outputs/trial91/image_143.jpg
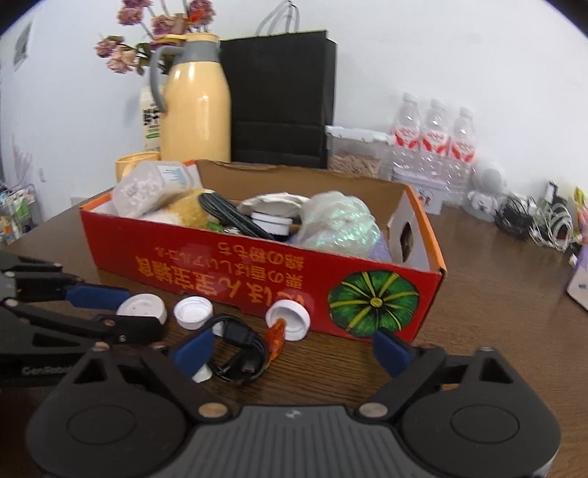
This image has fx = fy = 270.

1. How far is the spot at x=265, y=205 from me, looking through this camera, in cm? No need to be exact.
~26cm
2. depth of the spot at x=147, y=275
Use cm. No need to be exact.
~22cm
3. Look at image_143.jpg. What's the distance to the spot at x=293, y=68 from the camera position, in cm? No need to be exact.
~43cm
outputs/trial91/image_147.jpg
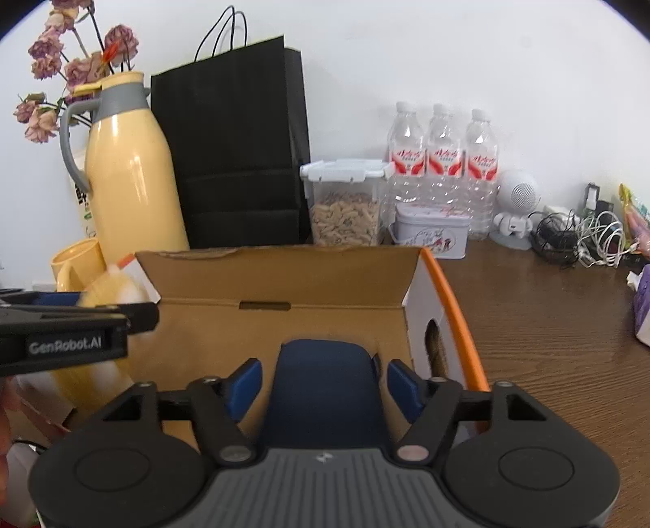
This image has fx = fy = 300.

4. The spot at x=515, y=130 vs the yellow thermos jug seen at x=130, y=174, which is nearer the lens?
The yellow thermos jug seen at x=130, y=174
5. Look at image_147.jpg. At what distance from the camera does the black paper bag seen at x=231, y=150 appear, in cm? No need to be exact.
~40cm
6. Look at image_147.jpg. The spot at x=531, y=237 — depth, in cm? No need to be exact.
~45cm
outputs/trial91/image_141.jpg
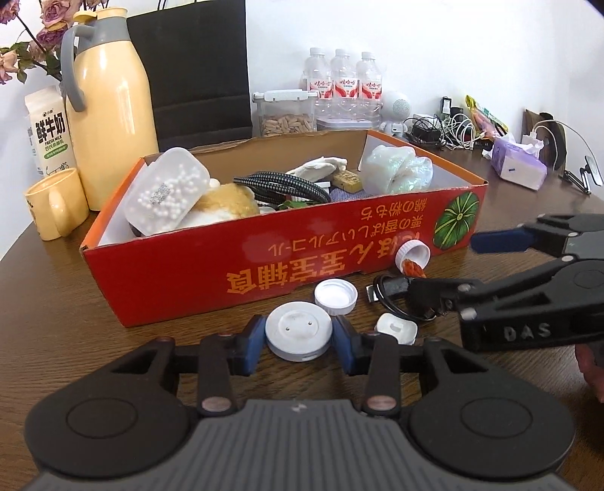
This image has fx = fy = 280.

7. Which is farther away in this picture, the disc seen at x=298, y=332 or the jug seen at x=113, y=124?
The jug
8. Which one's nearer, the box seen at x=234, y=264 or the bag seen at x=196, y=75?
The box
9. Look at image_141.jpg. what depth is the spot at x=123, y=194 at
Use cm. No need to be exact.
~22cm
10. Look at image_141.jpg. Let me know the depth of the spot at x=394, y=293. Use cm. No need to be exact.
~18cm
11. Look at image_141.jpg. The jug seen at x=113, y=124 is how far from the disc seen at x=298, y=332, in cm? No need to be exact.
~36cm
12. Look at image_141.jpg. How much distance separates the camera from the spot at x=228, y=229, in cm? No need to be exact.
~16cm
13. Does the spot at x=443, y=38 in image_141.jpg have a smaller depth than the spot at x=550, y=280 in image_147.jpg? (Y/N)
N
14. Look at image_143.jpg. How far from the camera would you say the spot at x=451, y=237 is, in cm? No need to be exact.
~38cm
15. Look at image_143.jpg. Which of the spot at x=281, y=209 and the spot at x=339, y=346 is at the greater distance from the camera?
The spot at x=281, y=209
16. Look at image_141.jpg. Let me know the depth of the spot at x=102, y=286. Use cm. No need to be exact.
~15cm
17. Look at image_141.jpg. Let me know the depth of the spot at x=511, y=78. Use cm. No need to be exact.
~67cm
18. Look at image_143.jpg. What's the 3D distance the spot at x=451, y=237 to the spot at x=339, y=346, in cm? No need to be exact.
~30cm
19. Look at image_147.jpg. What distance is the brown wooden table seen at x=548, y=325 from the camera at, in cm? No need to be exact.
~27cm
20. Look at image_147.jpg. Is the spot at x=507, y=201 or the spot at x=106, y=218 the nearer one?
The spot at x=106, y=218
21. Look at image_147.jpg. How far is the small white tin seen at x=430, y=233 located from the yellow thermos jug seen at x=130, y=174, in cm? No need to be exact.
~41cm
